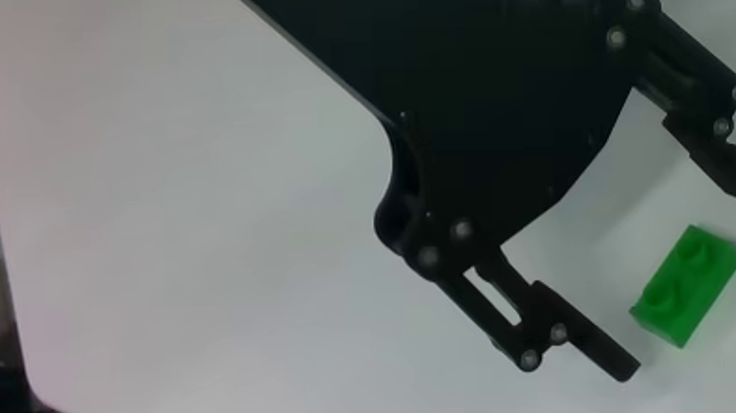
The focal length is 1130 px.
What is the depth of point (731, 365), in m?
0.302
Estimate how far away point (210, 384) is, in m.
0.396
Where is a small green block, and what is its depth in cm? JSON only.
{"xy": [688, 279], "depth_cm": 31.1}
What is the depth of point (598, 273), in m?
0.339
